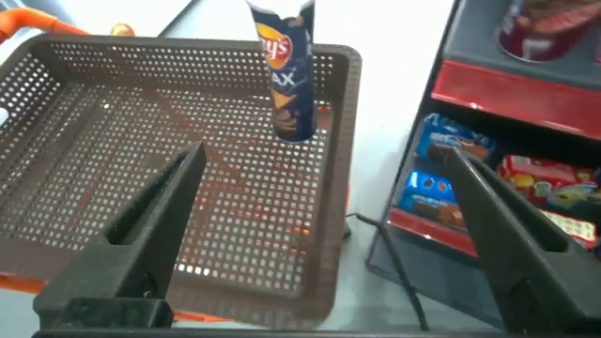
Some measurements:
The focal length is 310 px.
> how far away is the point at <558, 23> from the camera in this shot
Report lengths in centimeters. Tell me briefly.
Looks like 25.5 cm.
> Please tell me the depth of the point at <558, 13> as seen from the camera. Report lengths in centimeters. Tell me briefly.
I'd say 24.8 cm.
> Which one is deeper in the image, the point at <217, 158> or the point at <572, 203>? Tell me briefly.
Farther: the point at <572, 203>
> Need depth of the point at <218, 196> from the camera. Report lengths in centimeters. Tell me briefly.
I'd estimate 41.5 cm.
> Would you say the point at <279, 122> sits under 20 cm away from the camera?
no
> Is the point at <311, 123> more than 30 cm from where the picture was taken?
yes
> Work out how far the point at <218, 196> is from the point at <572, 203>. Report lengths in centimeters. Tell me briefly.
Estimated: 66.7 cm.
